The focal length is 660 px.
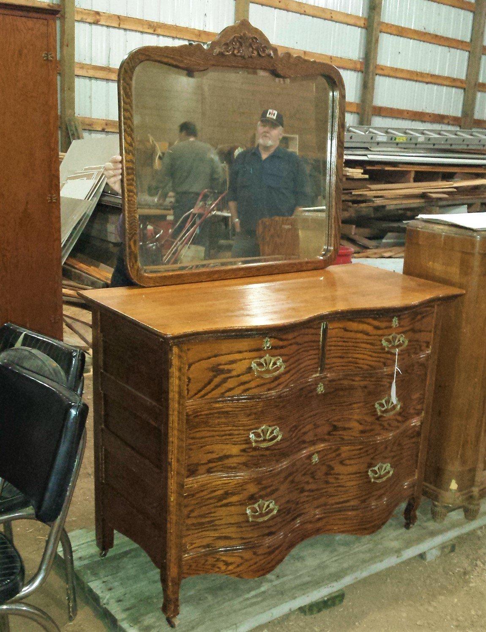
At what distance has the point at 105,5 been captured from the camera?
673 centimetres

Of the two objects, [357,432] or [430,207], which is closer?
[357,432]

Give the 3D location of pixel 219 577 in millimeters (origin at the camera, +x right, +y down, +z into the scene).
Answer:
(-83, 928, 2363)

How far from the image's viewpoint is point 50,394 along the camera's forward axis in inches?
65.5

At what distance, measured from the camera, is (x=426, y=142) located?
312 inches

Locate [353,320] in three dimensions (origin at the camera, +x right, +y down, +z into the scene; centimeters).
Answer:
(37, 1, 221)

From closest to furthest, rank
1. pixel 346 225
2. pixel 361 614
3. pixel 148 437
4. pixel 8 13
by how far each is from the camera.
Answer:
pixel 148 437, pixel 361 614, pixel 8 13, pixel 346 225

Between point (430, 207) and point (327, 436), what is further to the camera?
point (430, 207)

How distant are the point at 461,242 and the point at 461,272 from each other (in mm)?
117

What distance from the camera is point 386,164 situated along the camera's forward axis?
7.12m

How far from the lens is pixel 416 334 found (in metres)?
2.43

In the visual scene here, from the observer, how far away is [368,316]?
223cm

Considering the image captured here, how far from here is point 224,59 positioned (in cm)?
227

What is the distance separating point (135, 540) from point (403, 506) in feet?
4.13

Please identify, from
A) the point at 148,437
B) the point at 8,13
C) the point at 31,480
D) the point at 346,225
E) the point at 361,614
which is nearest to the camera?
the point at 31,480

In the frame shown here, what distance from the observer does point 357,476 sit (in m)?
2.41

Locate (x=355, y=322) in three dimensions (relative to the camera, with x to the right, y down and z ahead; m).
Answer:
(0.38, 0.02, 2.22)

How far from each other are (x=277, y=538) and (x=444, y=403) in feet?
3.11

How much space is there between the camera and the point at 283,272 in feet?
8.49

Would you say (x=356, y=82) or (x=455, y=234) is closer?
(x=455, y=234)

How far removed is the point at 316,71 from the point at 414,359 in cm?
113

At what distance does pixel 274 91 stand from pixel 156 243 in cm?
71

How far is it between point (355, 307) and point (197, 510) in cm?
82
